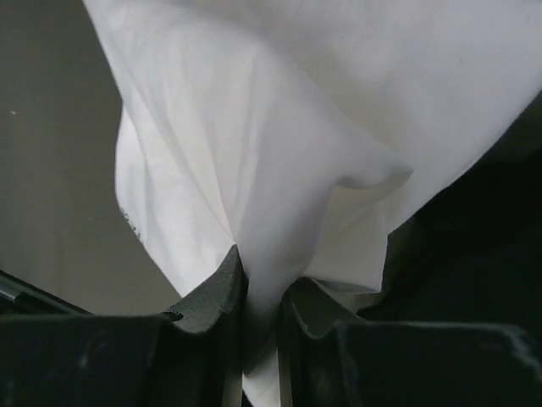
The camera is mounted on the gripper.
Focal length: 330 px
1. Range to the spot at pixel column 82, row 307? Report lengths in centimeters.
Approximately 41.2 centimeters.
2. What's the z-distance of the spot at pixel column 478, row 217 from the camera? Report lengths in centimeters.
Estimated at 23.6 centimeters.
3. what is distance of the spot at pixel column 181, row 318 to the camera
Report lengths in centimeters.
7.2 centimeters.
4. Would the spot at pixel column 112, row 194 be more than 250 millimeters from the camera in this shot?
yes
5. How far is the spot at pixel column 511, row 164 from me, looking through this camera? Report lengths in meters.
Its depth is about 0.224 meters.
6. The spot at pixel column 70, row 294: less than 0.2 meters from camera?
no
